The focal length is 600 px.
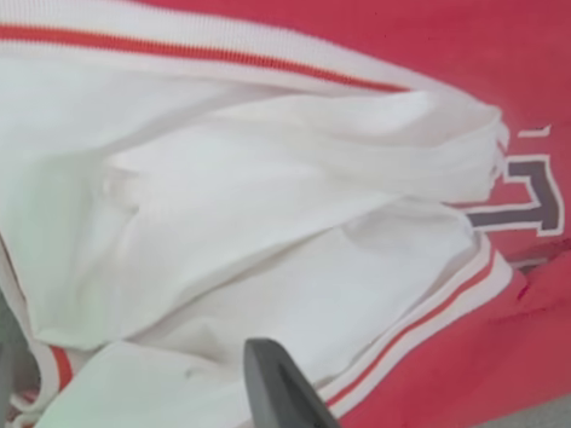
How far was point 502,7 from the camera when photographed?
22.1 centimetres

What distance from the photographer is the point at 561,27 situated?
23.5cm

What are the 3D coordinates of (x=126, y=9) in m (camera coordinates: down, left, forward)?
(-0.053, 0.041, 0.154)

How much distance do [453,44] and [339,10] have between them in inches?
1.74

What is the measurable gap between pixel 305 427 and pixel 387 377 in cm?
12.5

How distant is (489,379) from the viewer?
0.229m

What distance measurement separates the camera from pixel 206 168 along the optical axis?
0.164 m

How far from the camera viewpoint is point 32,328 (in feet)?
0.485

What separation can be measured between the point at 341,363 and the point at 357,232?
0.040m

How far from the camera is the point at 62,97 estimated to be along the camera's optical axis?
0.149 meters

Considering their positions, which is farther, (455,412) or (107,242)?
(455,412)

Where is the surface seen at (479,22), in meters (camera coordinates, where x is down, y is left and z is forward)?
(-0.062, -0.061, 0.218)

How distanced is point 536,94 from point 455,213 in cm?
5.9

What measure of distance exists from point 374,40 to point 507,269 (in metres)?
0.088

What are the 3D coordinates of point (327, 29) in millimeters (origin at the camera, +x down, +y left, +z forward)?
(-54, -11, 189)

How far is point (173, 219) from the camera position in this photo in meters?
0.158

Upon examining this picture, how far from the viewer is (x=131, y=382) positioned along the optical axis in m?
0.149

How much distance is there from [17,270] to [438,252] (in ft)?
0.419

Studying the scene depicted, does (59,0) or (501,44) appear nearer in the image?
(59,0)

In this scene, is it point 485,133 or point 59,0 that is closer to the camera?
point 59,0

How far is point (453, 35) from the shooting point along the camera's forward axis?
0.214m
